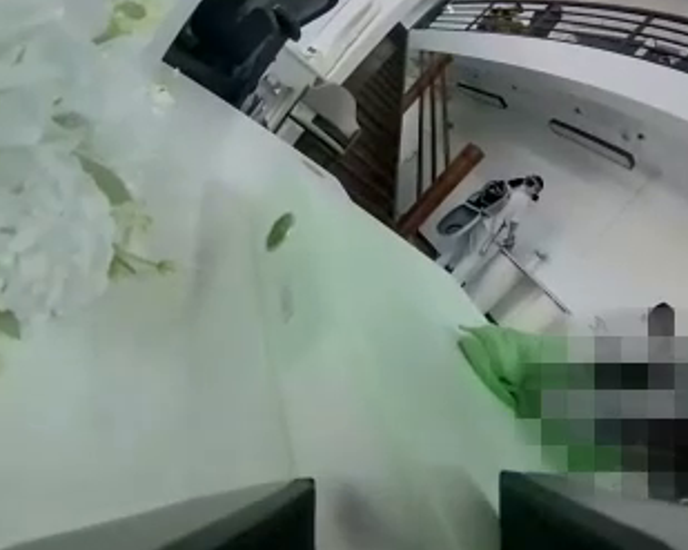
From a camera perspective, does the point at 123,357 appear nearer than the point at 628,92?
Yes

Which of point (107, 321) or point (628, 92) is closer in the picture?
point (107, 321)

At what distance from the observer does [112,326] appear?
12.2 centimetres

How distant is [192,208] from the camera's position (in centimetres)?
24.1

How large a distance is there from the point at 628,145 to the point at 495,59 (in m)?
1.871

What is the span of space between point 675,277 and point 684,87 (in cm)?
169.0

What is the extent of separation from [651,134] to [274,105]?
11.394 feet

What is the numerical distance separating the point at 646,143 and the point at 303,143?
3.313 metres

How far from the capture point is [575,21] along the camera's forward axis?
300.2cm

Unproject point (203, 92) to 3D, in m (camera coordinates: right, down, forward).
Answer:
(-0.288, -0.367, 0.639)

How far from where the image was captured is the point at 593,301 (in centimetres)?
272.5

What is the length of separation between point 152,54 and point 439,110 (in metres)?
4.253

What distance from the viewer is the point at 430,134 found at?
13.230 feet

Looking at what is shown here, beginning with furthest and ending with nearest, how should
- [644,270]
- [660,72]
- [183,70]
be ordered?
[644,270] → [660,72] → [183,70]

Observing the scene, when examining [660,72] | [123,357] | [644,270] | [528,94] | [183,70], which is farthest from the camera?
[528,94]

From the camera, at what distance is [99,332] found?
11.6 centimetres

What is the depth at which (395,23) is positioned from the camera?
231.4 centimetres

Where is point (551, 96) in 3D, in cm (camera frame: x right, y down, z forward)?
(245.6, -231.4, 346.9)

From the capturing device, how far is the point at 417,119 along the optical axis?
4.363 meters

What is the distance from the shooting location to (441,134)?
398.3cm

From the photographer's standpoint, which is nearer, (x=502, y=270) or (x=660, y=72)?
(x=660, y=72)

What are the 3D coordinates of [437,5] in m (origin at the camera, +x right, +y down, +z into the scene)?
(1.497, -5.069, 5.277)

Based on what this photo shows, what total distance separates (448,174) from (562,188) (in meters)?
1.452
